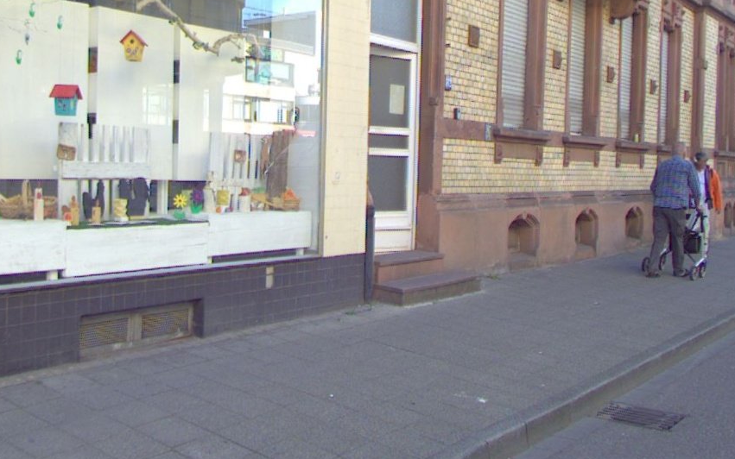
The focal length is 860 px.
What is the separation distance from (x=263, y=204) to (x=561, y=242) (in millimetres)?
6123

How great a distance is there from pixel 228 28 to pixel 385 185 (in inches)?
110

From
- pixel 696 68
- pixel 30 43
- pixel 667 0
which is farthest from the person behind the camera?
pixel 696 68

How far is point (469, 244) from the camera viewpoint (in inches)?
393

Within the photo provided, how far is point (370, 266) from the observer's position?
8050 millimetres

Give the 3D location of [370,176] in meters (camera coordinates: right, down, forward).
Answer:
(0.01, -0.48, 8.10)

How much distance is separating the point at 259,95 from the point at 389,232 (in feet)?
7.14

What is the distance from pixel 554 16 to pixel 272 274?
6.72 meters

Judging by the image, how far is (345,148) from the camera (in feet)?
25.2

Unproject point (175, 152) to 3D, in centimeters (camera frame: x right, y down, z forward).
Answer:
(-159, -61, 694)

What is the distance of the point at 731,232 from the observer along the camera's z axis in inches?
761

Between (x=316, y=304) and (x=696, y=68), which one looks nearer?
(x=316, y=304)

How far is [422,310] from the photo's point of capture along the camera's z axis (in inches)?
310

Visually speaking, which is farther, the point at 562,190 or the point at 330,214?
the point at 562,190

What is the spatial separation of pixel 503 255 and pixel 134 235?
19.5ft

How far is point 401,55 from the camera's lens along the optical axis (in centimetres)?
941

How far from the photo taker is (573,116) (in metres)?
12.7

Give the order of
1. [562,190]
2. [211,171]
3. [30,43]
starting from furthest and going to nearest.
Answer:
[562,190] > [211,171] > [30,43]

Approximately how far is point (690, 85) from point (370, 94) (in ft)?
37.3

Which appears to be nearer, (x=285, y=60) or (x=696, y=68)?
(x=285, y=60)

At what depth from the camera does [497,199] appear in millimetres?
10662

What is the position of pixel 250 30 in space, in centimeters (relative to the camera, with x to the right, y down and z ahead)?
(-99, -163, 715)

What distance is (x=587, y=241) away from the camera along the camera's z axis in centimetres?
1349
